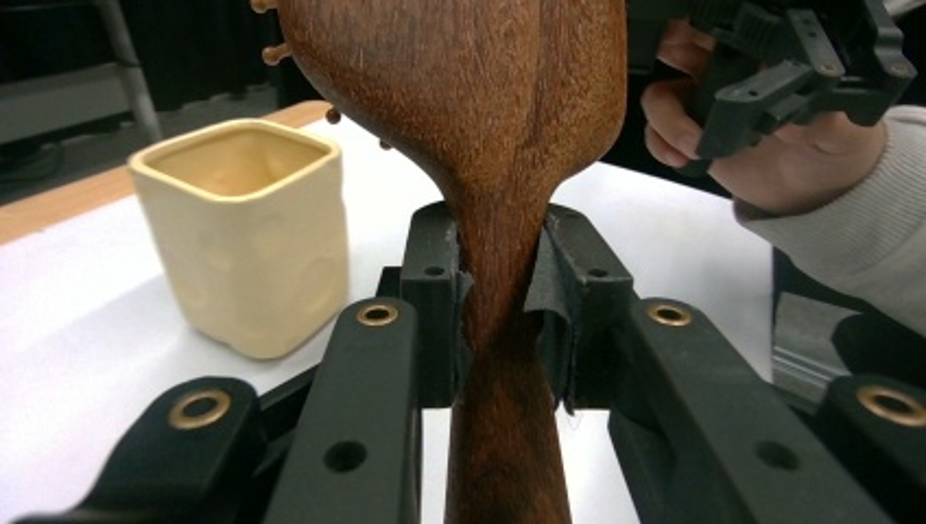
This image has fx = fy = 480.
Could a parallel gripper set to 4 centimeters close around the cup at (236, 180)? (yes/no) no
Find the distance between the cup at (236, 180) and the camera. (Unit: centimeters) around 28.5 centimeters
